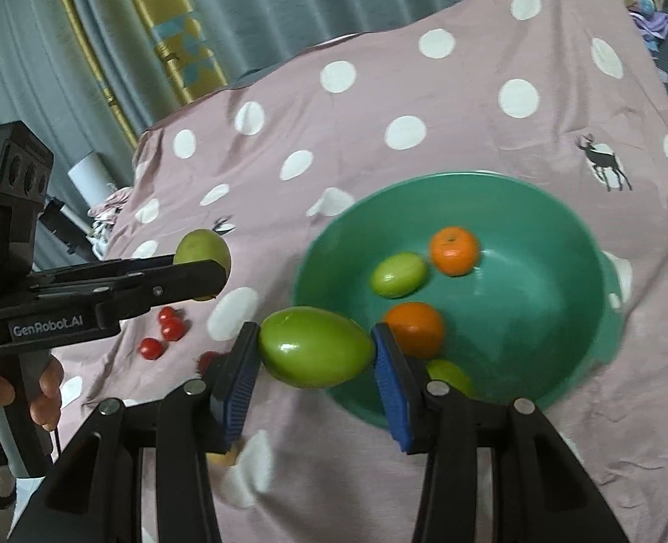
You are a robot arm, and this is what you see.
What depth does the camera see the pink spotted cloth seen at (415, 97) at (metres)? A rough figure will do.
Roughly 0.43 m from the viewpoint.
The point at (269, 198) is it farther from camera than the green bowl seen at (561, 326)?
Yep.
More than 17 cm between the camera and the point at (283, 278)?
Yep.
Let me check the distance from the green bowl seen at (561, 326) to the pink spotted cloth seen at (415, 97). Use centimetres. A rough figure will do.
It comes to 42 cm.
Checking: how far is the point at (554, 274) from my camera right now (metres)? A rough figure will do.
Close to 0.18 m.
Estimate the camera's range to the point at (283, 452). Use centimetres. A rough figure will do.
I'd say 16 cm.
